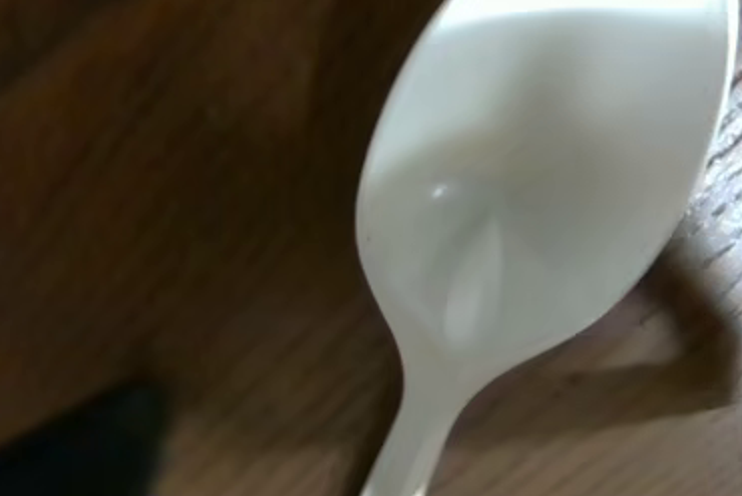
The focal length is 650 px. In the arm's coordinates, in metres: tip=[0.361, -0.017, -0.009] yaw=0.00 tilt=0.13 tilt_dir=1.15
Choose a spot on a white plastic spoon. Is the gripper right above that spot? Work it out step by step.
White plastic spoon: pixel (538, 151)
Going straight down, the gripper lands at: (445, 412)
Gap right in the picture ≈ 0.010 m
Gap up in the picture ≈ 0.041 m
Picture right, in the arm's axes = (cos(yaw), sin(yaw)) = (cos(0.00), sin(0.00)) = (1.000, 0.000)
Picture up, in the arm's axes = (-sin(yaw), cos(yaw)) = (0.000, 1.000)
Move = gap right × picture right + gap up × picture up = 0.010 × (1.000, 0.000) + 0.041 × (0.000, 1.000) = (0.010, 0.041) m
Target = tip + move = (0.361, -0.017) + (0.010, 0.041) = (0.371, 0.024) m
Length of the move = √(0.010² + 0.041²) = 0.042 m
Lined up (within 0.02 m)? 0.042 ≥ 0.02, so no
